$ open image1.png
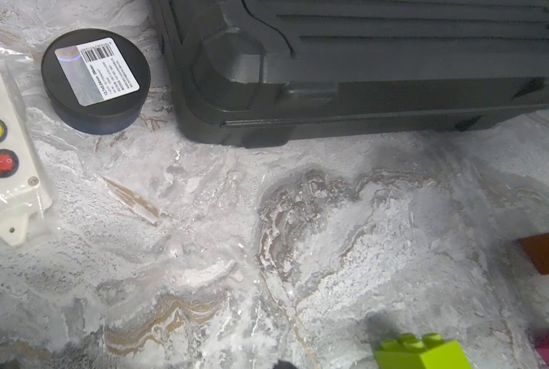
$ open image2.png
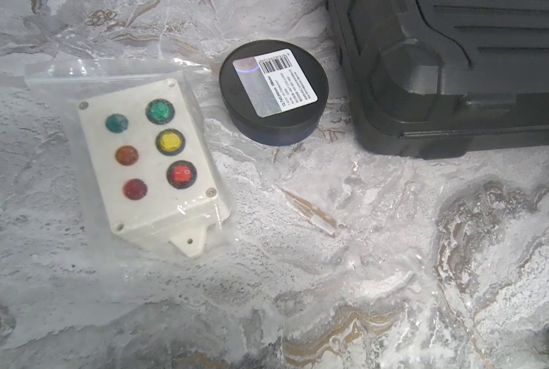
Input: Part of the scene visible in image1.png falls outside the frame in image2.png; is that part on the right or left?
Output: right
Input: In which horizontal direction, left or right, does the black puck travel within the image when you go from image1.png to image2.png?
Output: right
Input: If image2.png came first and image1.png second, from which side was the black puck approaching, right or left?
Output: right
